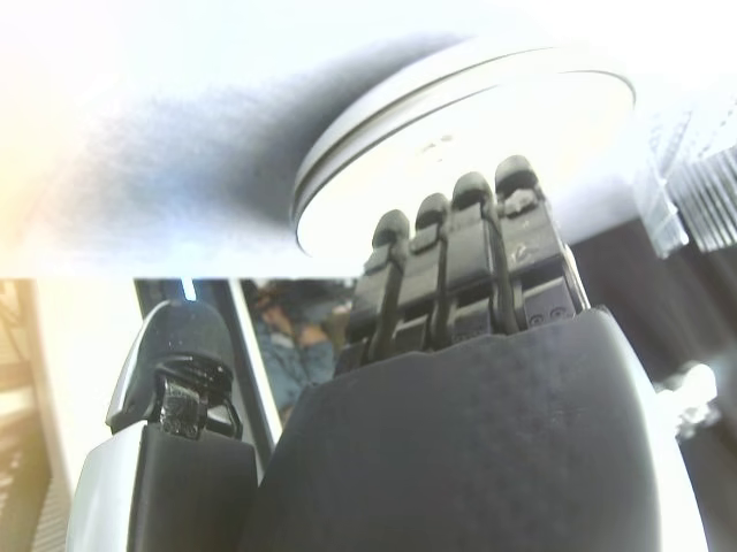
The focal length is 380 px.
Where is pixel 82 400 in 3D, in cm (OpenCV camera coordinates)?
(-39.7, 13.7, 47.7)

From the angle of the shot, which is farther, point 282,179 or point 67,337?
point 67,337

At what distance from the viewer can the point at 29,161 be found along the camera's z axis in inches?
5.53

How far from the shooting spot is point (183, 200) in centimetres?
20.4

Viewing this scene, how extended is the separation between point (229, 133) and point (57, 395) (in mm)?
498

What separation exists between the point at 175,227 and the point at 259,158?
3.00 inches

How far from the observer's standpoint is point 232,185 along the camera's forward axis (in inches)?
8.18

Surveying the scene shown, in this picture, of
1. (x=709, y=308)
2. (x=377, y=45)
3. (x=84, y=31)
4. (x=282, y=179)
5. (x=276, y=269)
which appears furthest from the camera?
(x=709, y=308)

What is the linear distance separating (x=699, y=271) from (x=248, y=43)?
97.7 cm

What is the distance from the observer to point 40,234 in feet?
0.601

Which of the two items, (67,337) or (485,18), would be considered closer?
(485,18)

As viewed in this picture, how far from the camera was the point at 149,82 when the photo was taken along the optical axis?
0.130 metres

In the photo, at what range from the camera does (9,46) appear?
10.1 centimetres

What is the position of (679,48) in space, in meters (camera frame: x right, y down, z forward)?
(0.177, -0.152, 0.230)

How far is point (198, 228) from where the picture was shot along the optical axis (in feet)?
0.779

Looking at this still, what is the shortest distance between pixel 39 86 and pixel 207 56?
5.2cm

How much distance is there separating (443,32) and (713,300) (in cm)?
91.7

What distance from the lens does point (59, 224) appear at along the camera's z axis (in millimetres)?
183

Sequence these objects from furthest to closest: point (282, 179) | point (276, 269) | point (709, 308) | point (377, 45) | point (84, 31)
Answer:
point (709, 308) → point (276, 269) → point (282, 179) → point (377, 45) → point (84, 31)

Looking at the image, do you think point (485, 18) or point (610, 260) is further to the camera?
point (610, 260)

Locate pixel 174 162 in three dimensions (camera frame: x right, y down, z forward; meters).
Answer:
(-0.100, -0.060, 0.173)

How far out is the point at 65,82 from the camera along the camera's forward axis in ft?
0.386

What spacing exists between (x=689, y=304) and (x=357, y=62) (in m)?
0.940
